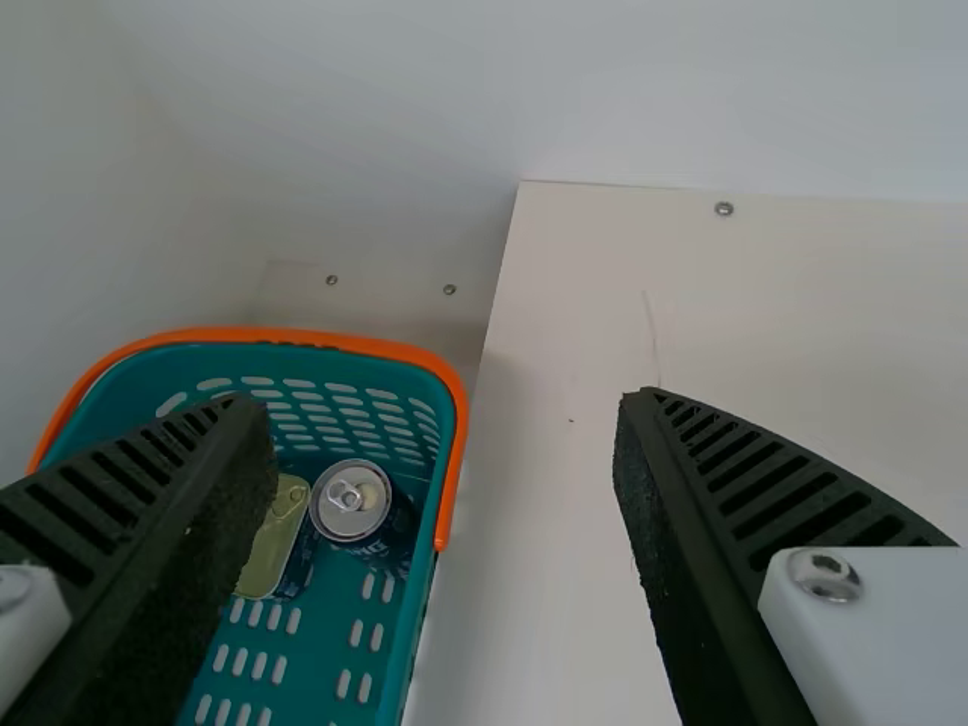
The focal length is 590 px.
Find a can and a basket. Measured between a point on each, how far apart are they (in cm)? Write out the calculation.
Can: at (360, 513), depth ≈ 37.5 cm
Basket: at (324, 658), depth ≈ 47.6 cm
Gap across the image ≈ 15.5 cm
Depth gap = 47.6 - 37.5 = 10.1 cm
Total distance = sqrt(gap across the image^2 + depth gap^2) = sqrt(15.5^2 + 10.1^2) = 18.5 cm
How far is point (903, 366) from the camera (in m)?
0.39
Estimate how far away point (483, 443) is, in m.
0.40
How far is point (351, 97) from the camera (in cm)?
46.5
